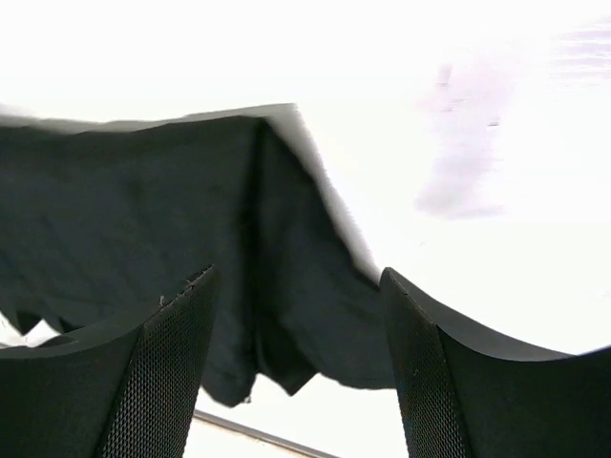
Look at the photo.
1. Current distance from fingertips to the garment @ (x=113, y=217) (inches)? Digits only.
4.2
